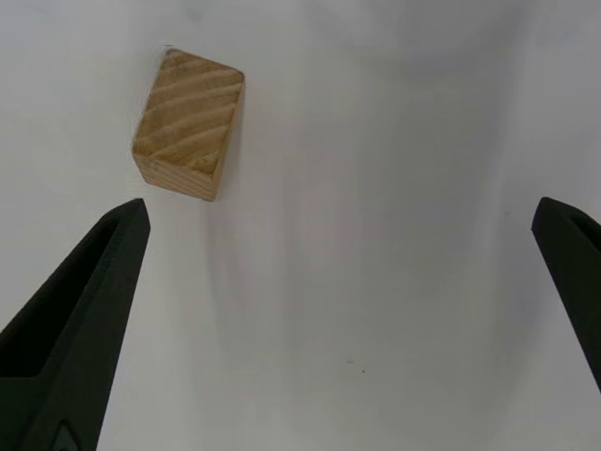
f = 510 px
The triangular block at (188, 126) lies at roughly 6 inches from the camera.
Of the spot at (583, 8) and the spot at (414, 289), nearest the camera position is the spot at (583, 8).
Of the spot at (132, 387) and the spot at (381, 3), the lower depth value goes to the spot at (381, 3).
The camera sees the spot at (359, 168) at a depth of 7 inches.
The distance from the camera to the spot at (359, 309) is 8 inches.
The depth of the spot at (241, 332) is 9 inches.
